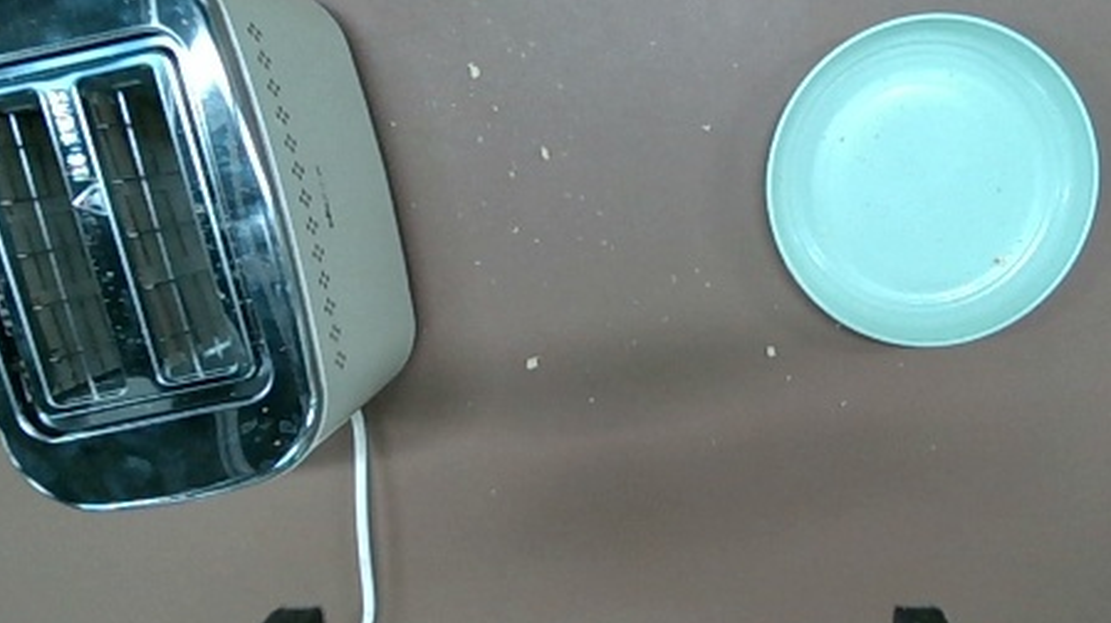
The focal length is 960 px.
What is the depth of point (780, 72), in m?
0.58
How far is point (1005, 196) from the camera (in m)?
0.58
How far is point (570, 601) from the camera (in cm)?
63.5
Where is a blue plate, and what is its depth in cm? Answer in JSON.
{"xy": [931, 181], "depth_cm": 58.5}
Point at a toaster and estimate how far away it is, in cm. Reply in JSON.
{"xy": [139, 144], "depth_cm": 43.7}
